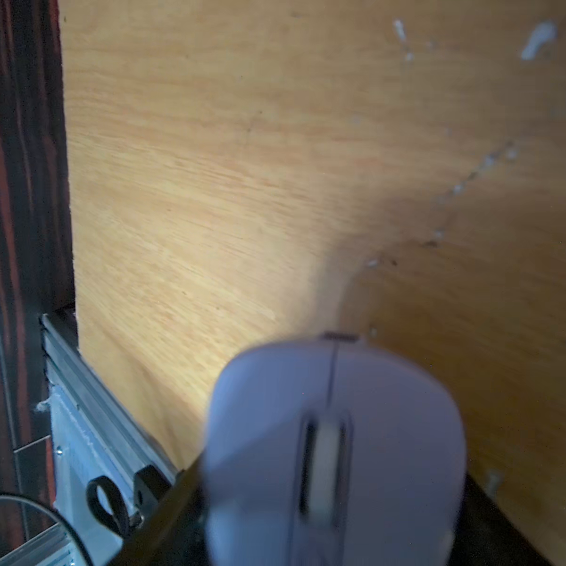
1. Measure the gap from the fingertips to the rounded lavender plastic wireless mouse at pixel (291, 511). In cm, please. Format: JSON
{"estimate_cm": 2.8}
